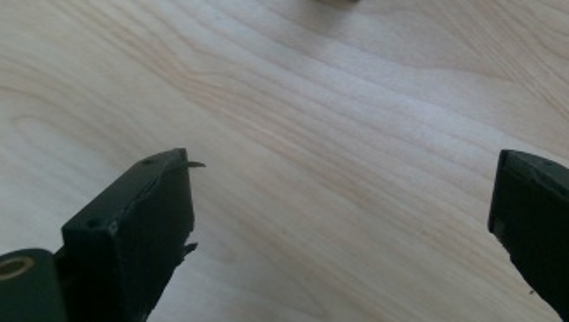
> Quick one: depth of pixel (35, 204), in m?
0.159
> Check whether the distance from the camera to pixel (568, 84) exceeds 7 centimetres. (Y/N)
Y.
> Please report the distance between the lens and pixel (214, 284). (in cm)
16.5
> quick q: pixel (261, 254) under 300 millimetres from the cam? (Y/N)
Y.
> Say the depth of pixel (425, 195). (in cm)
16.5
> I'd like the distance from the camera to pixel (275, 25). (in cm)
15.5
